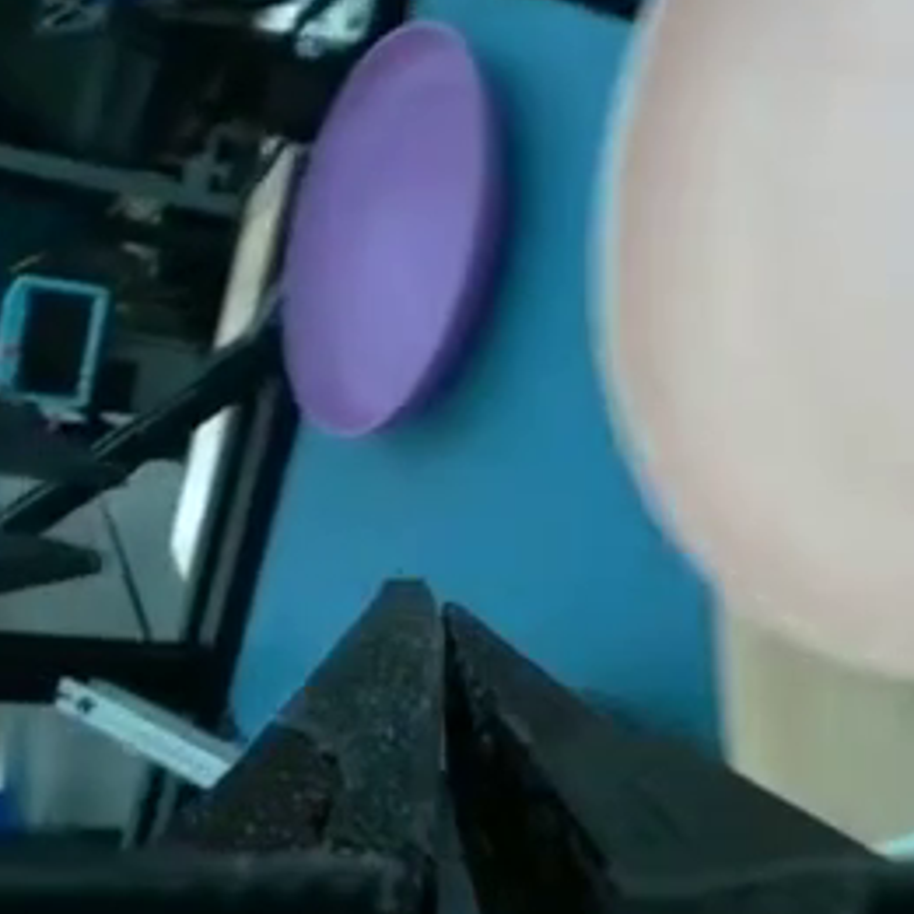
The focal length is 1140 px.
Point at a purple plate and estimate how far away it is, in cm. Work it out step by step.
Position in the image: (393, 215)
Edges: (336, 433), (451, 29)
Size in the image = sqrt((451 - 336)**2 + (433 - 29)**2) = 420 px
Physical size ~ 19.0 cm
Distance = focal length * physical size / size in the image = 1140 * 19.0 / 420 = 51.6 cm
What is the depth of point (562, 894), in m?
0.067
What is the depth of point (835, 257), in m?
0.242
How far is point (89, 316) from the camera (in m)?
2.658
